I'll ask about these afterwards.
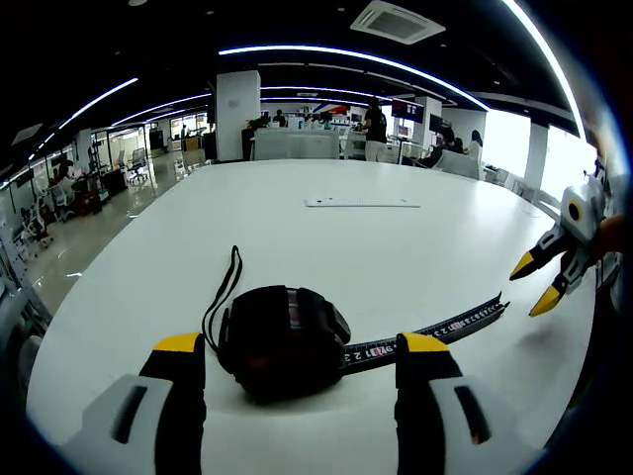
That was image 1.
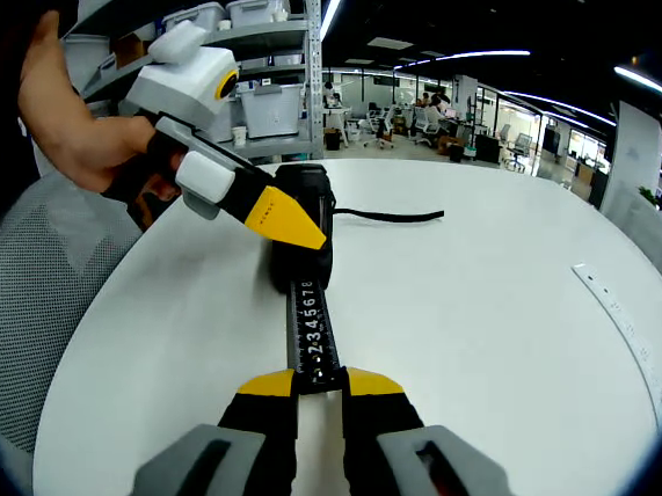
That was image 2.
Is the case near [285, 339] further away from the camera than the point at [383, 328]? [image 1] No
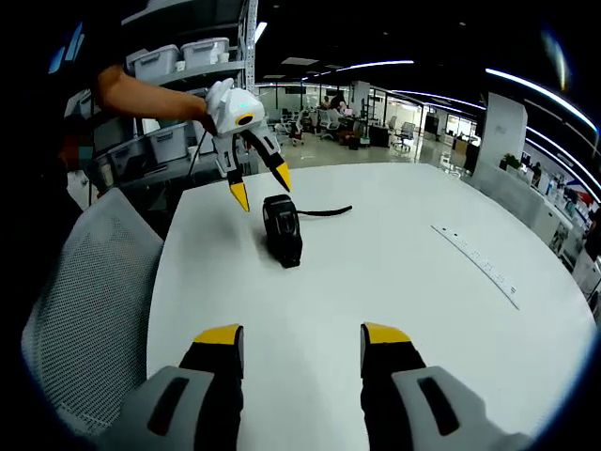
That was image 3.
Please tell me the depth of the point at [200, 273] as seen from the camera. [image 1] 25.0 centimeters
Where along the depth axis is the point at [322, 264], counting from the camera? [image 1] 27.8 centimeters
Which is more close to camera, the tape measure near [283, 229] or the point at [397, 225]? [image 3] The tape measure near [283, 229]
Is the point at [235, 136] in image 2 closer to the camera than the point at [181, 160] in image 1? Yes
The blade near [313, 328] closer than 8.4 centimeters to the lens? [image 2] No
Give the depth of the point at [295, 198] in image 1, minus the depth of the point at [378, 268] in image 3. 19.4 centimeters
